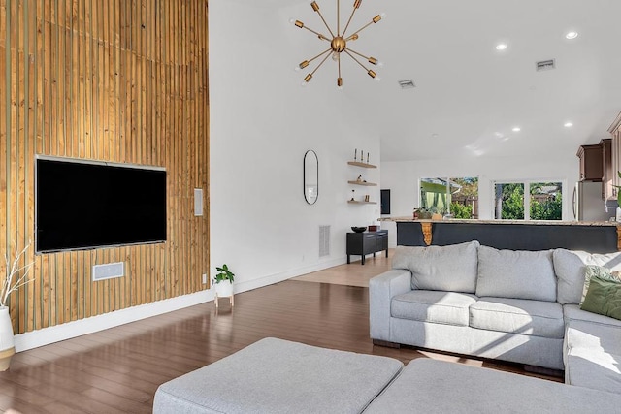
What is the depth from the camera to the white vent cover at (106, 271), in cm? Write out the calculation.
Edges: (92, 273), (124, 269)
Real size across the view ~ 33.5 cm
Apparent size = sqrt((124 - 92)**2 + (273 - 269)**2) = 32 px
Focal length ~ 430 px
Distance from the camera = focal length * real size / apparent size = 430 * 33.5 / 32 = 450.2 cm
